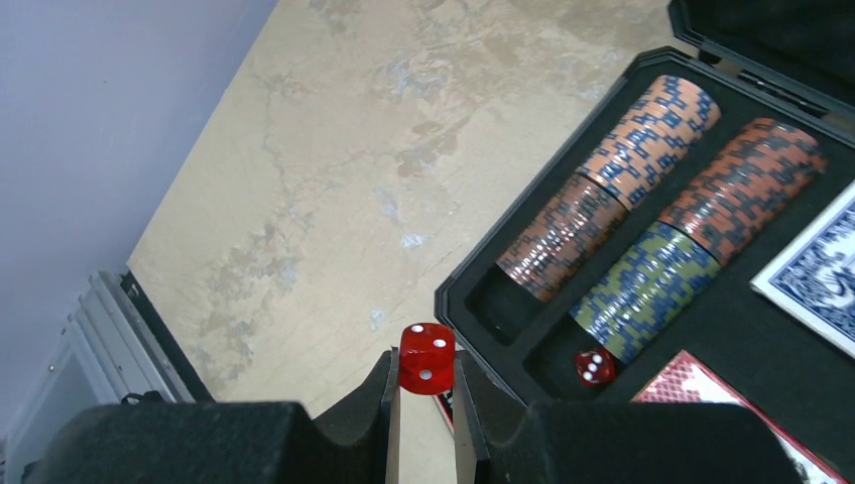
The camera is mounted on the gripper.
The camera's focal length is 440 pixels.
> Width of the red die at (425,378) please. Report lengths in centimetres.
1.6 cm
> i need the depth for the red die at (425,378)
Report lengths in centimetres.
Depth: 13.3 cm.
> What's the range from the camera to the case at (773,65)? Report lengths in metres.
Around 0.217 m.
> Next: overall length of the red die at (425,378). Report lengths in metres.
0.023 m end to end.
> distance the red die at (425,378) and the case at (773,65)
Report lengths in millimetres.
roughly 233 mm
